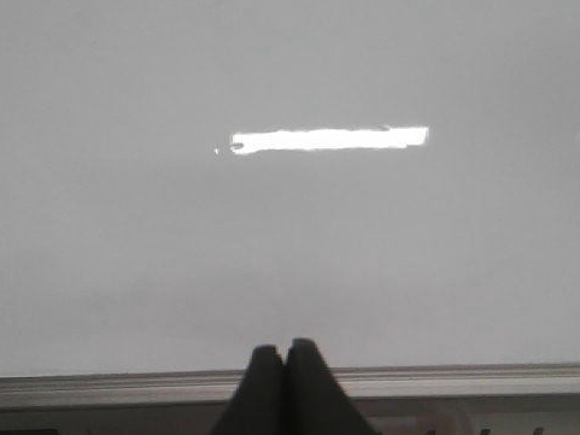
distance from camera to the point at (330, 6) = 31 centimeters.
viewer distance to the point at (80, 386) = 34 centimeters.
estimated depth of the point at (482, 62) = 32 centimeters.
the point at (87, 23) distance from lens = 32 centimeters.
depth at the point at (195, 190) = 33 centimeters.
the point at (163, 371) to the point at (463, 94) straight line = 23 centimeters.
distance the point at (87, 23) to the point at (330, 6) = 13 centimeters.
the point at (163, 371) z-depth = 34 centimeters.
